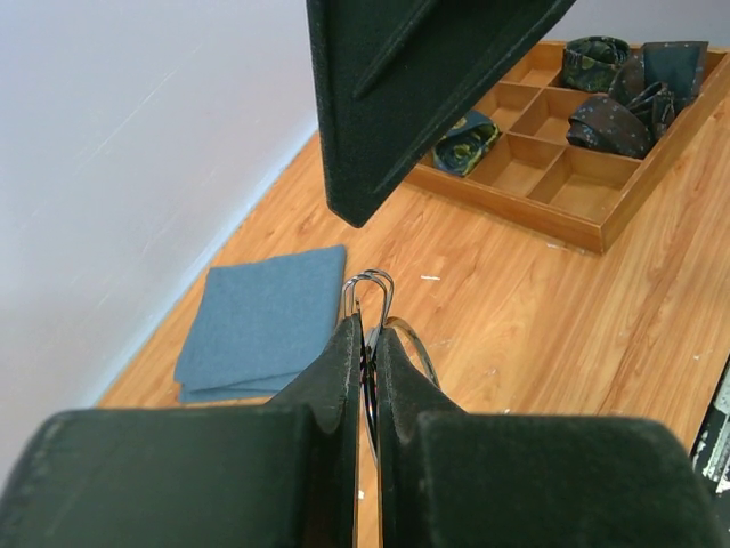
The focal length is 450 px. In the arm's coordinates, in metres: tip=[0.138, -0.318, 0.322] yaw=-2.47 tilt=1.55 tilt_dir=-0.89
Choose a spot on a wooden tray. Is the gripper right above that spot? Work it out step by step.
Wooden tray: at (576, 194)
Where the gripper would land: (532, 514)
Error right in the picture ~ 0.116 m
Error up in the picture ~ 0.321 m
Picture right, in the arm's axes = (cos(yaw), sin(yaw)) = (cos(-2.47), sin(-2.47)) = (-0.783, -0.622)
Picture up, in the arm's axes = (-sin(yaw), cos(yaw)) = (0.622, -0.783)
Move = error right * picture right + error up * picture up = 0.116 * (-0.783, -0.622) + 0.321 * (0.622, -0.783) = (0.109, -0.323) m
Goal = tip + move = (0.138, -0.318) + (0.109, -0.323) = (0.247, -0.641) m
Distance to move = sqrt(0.109**2 + (-0.323)**2) = 0.341 m
Lined up (within 0.02 m)? 0.341 >= 0.02, so no
